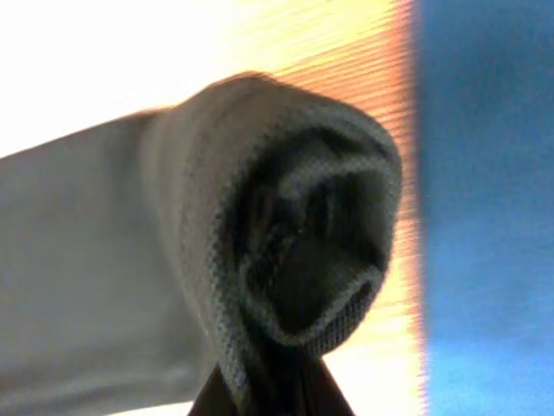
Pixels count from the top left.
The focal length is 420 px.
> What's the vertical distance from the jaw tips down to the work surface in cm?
11.0 cm.
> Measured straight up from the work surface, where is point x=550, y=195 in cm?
0.0 cm.
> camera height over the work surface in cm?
18.9 cm.
